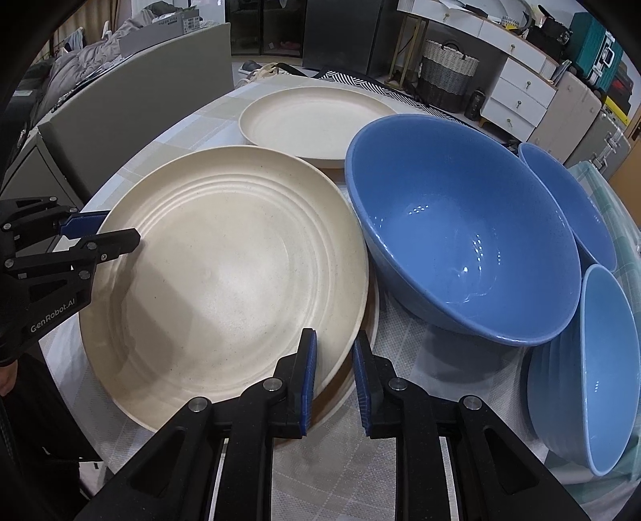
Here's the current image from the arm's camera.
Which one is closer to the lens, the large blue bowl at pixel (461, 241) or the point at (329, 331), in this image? the point at (329, 331)
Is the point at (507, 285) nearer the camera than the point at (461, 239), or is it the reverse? the point at (507, 285)
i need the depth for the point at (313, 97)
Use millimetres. approximately 281 millimetres
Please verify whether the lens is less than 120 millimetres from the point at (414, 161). no
